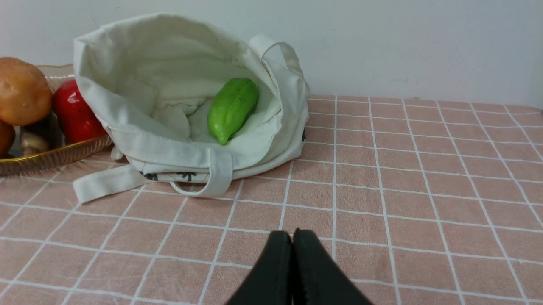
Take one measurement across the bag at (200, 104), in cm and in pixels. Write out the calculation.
Real size: about 21.3 cm
Opposite edges: (93, 110), (306, 99)
Size in pixels = sqrt((306 - 93)^2 + (110 - 99)^2) = 213 px
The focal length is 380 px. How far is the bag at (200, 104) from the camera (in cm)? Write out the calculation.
Depth = focal length * real size / size in pixels = 380 * 21.3 / 213 = 38.0 cm
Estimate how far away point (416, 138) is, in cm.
47.7
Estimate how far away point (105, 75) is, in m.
0.364
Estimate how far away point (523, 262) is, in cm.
31.7
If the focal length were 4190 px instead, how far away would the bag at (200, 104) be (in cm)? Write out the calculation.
Depth = focal length * real size / size in pixels = 4190 * 21.3 / 213 = 419.0 cm
